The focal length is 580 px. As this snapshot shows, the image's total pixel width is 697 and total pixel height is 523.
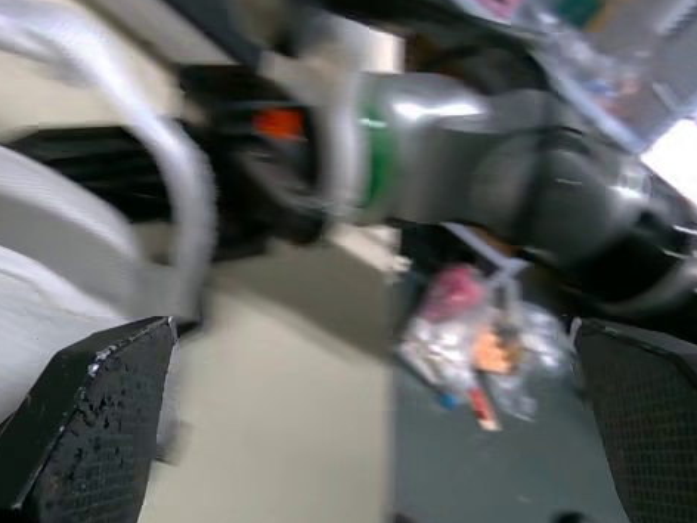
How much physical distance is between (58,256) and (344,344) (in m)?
0.166

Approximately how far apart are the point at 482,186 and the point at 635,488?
0.170 m

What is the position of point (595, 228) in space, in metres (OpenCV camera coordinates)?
(0.101, -0.013, 0.243)

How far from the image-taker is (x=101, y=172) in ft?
0.537

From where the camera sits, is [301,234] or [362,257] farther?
[362,257]

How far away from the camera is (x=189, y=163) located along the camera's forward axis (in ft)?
0.458

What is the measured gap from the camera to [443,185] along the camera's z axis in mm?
238

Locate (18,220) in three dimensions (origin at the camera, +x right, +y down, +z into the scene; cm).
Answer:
(-6.8, -0.8, 11.8)

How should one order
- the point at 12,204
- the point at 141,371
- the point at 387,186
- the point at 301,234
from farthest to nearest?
the point at 387,186 → the point at 301,234 → the point at 12,204 → the point at 141,371

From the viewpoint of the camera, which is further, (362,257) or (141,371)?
(362,257)

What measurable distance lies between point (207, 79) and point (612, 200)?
16.3cm

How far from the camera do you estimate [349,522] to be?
0.208 meters

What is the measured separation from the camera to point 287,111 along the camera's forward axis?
0.619 ft

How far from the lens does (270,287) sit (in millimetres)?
264

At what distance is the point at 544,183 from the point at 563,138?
19 mm

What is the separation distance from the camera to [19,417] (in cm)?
6.3

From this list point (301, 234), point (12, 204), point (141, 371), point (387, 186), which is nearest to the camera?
point (141, 371)

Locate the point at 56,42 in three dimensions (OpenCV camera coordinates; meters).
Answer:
(-0.055, -0.041, 0.109)

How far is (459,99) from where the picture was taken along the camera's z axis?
230mm

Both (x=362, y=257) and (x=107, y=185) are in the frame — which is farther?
(x=362, y=257)

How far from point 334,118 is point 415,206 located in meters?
0.063

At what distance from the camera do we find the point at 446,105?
227 millimetres

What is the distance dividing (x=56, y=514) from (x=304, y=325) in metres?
0.202
